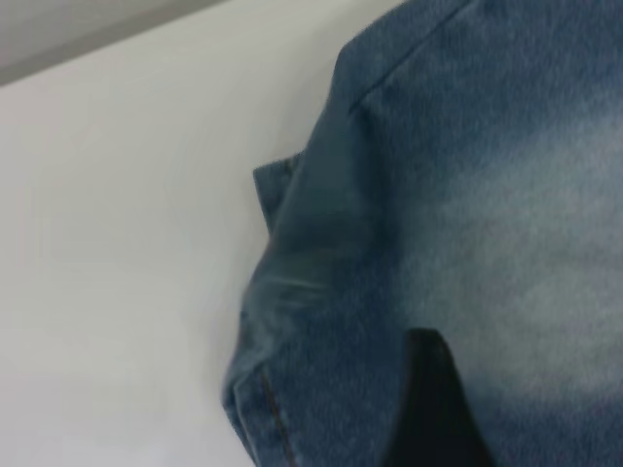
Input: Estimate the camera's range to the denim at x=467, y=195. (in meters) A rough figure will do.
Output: 0.25
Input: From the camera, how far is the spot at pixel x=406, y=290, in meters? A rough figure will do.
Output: 0.25
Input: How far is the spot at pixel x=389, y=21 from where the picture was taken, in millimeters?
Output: 266
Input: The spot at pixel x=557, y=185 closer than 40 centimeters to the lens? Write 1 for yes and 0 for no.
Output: 1
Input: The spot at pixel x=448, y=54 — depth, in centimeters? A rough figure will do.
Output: 26
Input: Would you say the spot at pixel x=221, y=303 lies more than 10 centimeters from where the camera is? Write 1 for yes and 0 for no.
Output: 1
